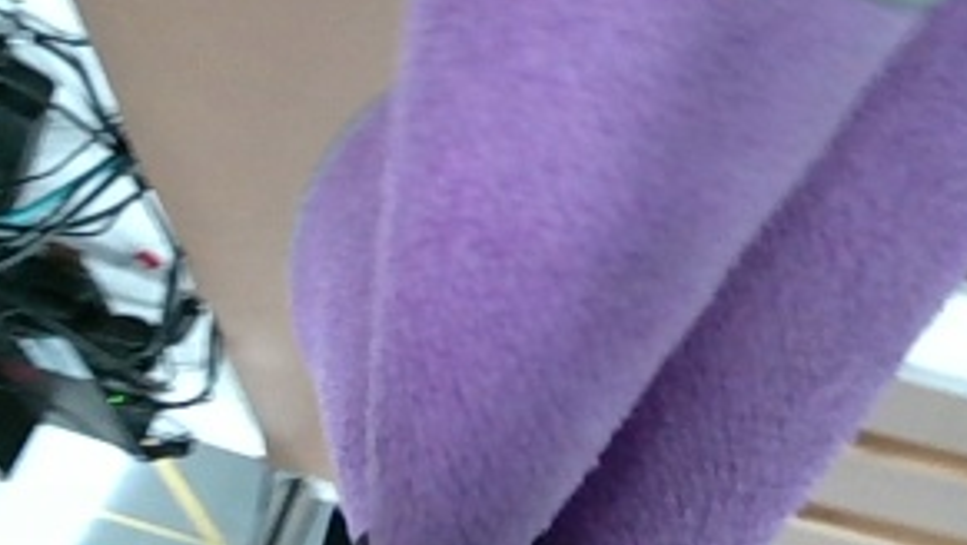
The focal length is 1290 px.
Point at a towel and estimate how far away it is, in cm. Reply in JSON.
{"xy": [672, 290], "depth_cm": 12.9}
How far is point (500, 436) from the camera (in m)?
0.13
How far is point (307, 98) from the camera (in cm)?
72.2
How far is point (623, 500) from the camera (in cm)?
14.5
